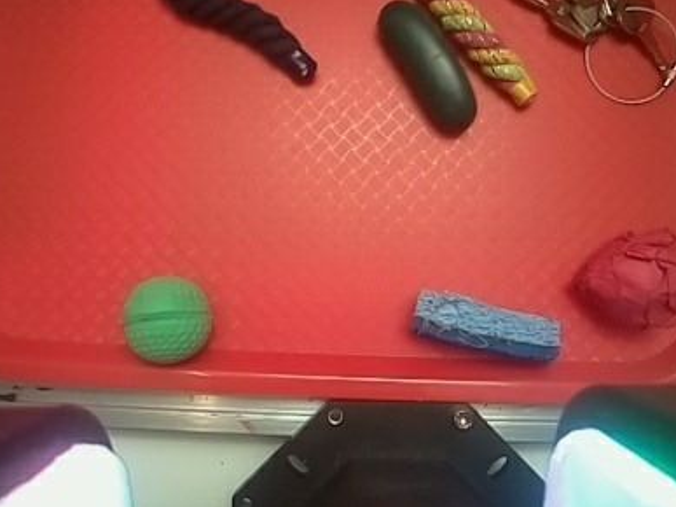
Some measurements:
How far away does the blue block sit from the point where this was shot, in centimetres?
26.1
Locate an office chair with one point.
Not in this picture
From the camera's point of view, is the tray at (313,369) more than 10 centimeters away? (Y/N)
Y
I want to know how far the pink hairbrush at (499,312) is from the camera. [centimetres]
Not visible
Could you check if the point at (399,406) is closer to the camera than 20 centimeters? (Y/N)
N
Depth reading at the point at (189,7), in centimetres?
27.8
is there a green ball here
(Y/N)
Y
